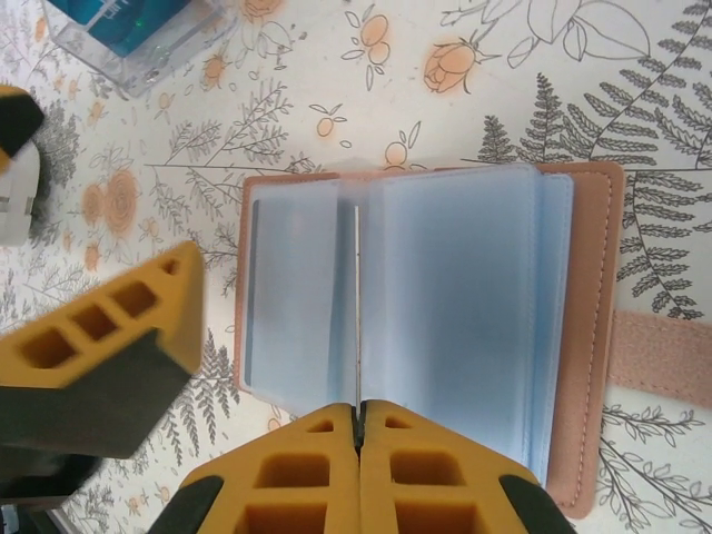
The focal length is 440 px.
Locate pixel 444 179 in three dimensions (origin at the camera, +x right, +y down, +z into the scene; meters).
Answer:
(0.029, -0.029, 0.147)

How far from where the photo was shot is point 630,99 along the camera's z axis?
0.123 meters

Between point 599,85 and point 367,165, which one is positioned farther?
point 367,165

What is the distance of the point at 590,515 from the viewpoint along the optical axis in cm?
12.8

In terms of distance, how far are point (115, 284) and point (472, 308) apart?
105 mm

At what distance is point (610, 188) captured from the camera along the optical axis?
4.88 inches

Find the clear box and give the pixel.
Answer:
[135,33]

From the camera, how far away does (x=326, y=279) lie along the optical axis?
0.176m

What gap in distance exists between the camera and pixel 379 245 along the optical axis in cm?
16.1

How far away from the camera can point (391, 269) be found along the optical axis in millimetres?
158

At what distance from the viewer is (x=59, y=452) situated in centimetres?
11.7

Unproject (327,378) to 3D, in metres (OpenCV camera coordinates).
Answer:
(-0.012, 0.045, 0.177)

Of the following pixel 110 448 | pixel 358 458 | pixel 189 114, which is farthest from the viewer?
pixel 189 114

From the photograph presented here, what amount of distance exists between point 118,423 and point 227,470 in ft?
0.237

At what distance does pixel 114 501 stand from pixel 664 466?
0.328m

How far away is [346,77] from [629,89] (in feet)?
0.343

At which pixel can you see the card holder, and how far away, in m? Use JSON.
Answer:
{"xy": [456, 323], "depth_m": 0.143}

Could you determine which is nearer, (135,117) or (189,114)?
(189,114)

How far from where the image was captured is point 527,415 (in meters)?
0.130
